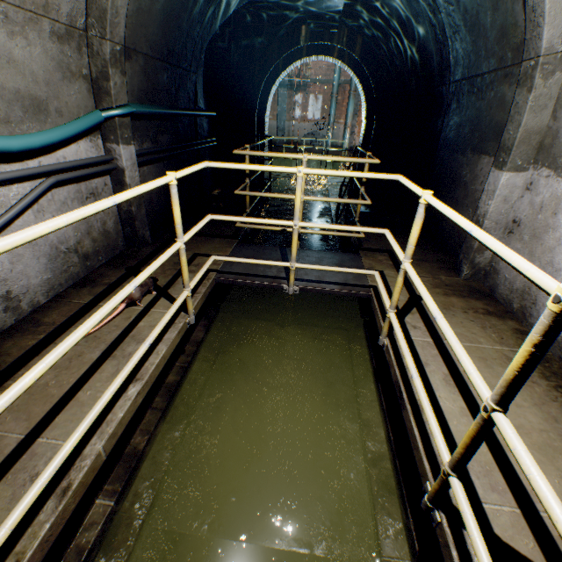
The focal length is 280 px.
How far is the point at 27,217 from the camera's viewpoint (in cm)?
242

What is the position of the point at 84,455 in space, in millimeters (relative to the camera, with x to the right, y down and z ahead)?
(-1065, 946, 1524)

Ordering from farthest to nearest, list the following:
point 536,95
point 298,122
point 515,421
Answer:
point 298,122 > point 536,95 > point 515,421

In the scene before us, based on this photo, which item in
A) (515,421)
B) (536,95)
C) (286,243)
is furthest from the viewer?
(286,243)

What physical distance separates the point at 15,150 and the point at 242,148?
2.44 meters

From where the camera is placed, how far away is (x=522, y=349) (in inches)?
36.5

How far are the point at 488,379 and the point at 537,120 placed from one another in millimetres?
2445

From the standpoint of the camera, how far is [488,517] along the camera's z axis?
4.49 ft

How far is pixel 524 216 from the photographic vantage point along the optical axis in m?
2.84

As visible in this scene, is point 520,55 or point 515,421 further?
point 520,55

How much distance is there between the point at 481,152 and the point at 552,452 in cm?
349

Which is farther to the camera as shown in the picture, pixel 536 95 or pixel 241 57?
pixel 241 57

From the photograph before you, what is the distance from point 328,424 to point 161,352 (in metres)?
1.77

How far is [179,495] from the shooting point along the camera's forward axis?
2.22 m

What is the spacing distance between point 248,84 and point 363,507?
10.3 m

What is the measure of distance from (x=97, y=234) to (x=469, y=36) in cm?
538

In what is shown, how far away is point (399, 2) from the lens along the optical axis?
4.90 meters

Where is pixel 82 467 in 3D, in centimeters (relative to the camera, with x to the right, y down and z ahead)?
(-104, 98, 147)

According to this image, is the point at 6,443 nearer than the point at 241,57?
Yes

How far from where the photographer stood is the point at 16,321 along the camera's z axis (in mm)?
2424

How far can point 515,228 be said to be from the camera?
296cm

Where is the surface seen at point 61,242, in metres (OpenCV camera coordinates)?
(-2.18, -0.38, 2.79)

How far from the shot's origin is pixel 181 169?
5160mm
